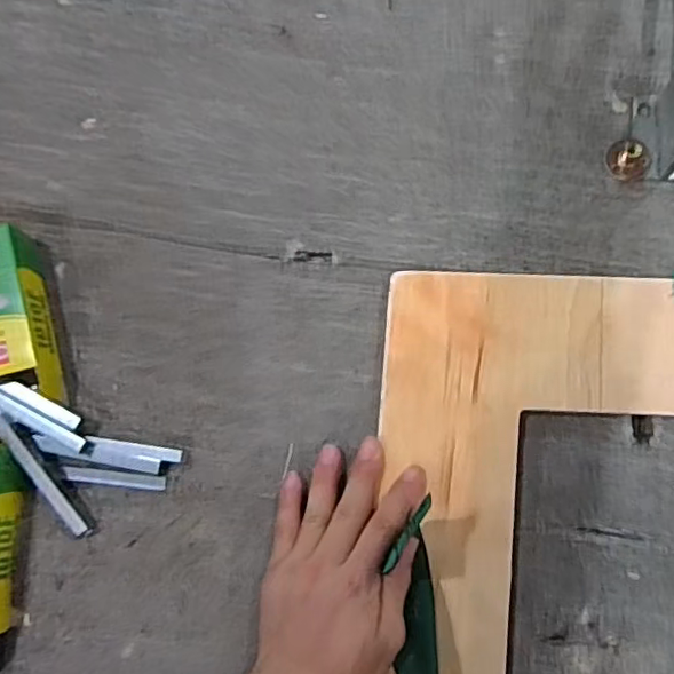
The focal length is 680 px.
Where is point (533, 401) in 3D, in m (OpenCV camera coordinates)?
(0.142, 0.046, 0.474)

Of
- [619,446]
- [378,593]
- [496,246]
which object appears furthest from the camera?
[496,246]

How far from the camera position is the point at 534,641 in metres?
0.452

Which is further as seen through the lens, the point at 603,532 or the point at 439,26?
the point at 439,26

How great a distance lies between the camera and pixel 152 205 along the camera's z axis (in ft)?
1.839

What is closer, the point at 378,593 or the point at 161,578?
the point at 378,593

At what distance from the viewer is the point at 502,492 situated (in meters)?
0.463

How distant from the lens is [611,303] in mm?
483

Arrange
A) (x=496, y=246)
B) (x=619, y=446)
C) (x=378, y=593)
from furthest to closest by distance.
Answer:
1. (x=496, y=246)
2. (x=619, y=446)
3. (x=378, y=593)

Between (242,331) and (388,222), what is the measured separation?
0.139 metres

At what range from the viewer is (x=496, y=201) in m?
0.529

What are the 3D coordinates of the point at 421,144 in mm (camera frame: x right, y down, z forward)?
(68, -149, 546)

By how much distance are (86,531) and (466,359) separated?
30.1 centimetres

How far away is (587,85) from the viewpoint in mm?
536

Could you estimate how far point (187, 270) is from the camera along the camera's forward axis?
54.1 centimetres

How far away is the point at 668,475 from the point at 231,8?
1.630ft

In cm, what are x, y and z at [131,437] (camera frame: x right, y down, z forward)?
(-15.0, 7.6, 51.6)

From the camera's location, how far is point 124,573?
49.9cm

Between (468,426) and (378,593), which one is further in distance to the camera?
(468,426)

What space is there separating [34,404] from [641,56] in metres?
0.523

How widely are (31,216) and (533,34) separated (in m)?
0.417

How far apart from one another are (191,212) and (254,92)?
4.24 inches

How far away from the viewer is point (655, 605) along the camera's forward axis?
44.8 centimetres
